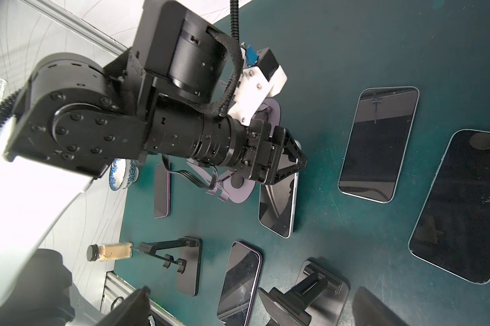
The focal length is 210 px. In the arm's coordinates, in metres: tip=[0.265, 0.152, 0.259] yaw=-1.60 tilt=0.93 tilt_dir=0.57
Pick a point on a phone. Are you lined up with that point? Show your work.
Phone: pixel (387, 105)
Going straight down, the gripper lands at: (358, 262)
Error right in the picture ≈ 0.061 m
Error up in the picture ≈ 0.199 m
Picture right, in the arm's axes = (cos(yaw), sin(yaw)) = (cos(-1.60), sin(-1.60)) = (-0.029, -1.000)
Picture up, in the arm's axes = (-sin(yaw), cos(yaw)) = (1.000, -0.029)
Move = error right × picture right + error up × picture up = 0.061 × (-0.029, -1.000) + 0.199 × (1.000, -0.029) = (0.197, -0.067) m
New position = tip + move = (0.265, 0.152) + (0.197, -0.067) = (0.462, 0.085) m
Distance to move = √(0.197² + (-0.067)²) = 0.208 m
Lined up (within 0.02 m)? 0.208 ≥ 0.02, so no
